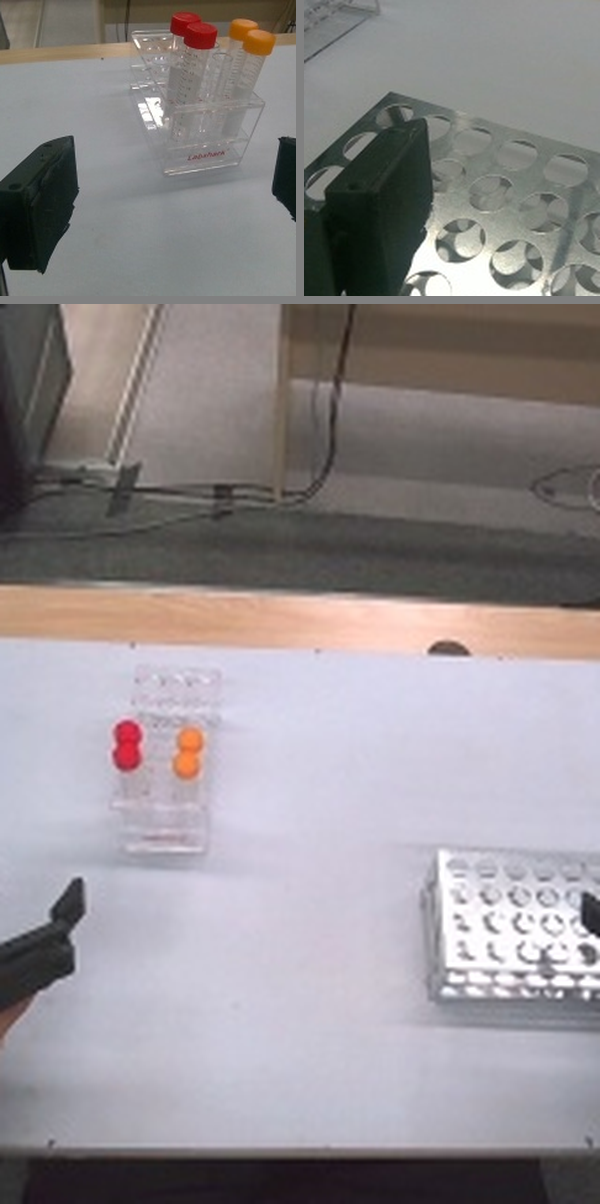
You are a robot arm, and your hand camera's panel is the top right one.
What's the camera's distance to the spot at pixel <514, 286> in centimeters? ~12.6 cm
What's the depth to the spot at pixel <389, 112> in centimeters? ~21.2 cm
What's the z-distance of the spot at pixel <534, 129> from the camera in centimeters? ~28.1 cm
